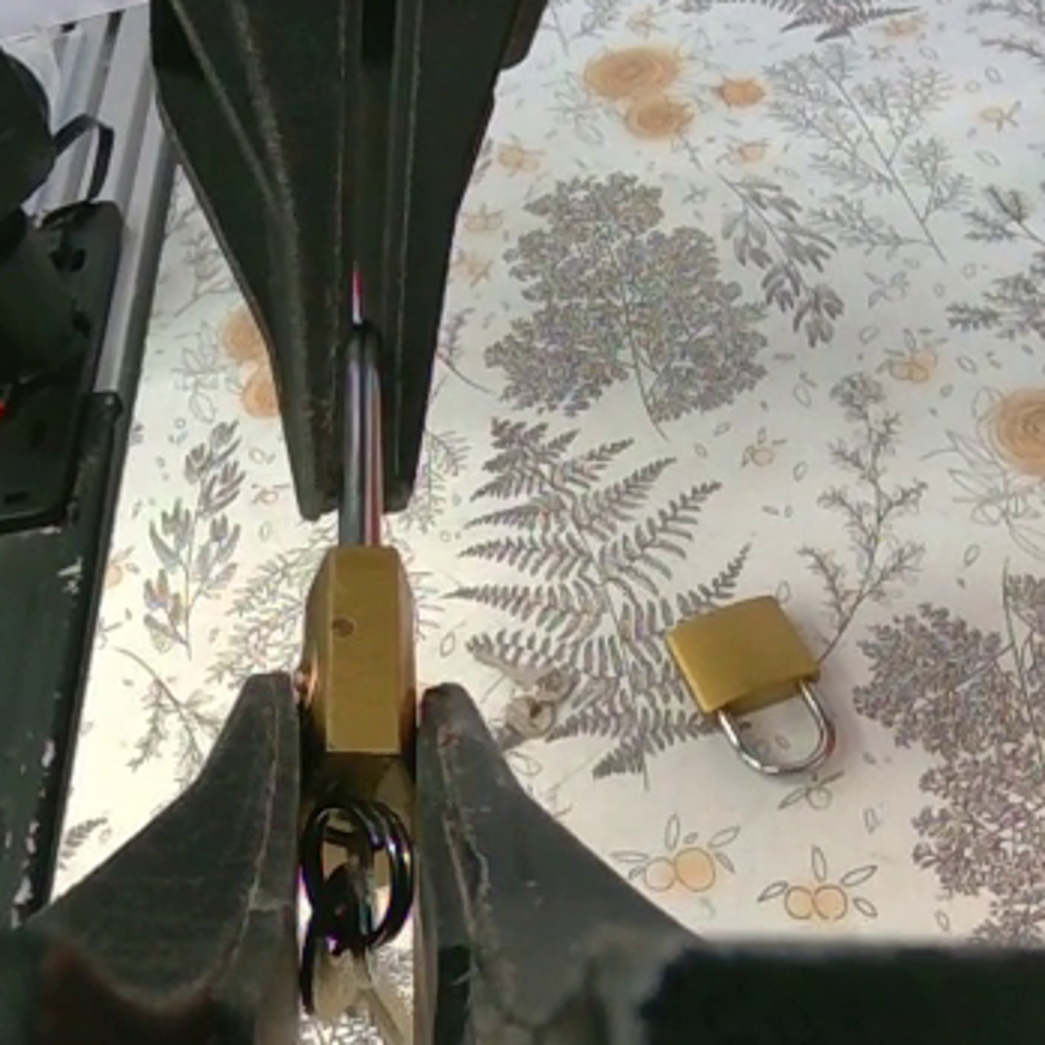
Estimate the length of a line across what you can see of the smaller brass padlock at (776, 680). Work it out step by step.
Actual size ≈ 3.6 cm
Endpoints: (709, 715), (816, 661)
Size in the image = √((816 - 709)² + (715 - 661)²) = 120 px
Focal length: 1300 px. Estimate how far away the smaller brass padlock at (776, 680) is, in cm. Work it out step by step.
Distance from the camera = focal length × actual size / size in the image = 1300 × 3.6 / 120 = 39.0 cm
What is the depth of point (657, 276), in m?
0.520
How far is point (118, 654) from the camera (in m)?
0.460
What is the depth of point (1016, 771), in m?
0.362
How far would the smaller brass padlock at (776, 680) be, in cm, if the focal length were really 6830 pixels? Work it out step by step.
Distance from the camera = focal length × actual size / size in the image = 6830 × 3.6 / 120 = 204.9 cm
